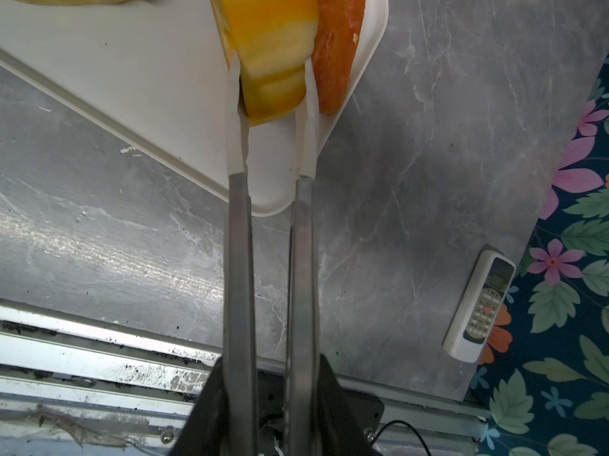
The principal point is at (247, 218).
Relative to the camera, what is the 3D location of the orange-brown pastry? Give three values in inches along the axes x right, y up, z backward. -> (2.0, 4.8, -7.7)
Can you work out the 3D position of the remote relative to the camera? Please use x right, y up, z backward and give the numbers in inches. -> (10.1, -4.0, -13.0)
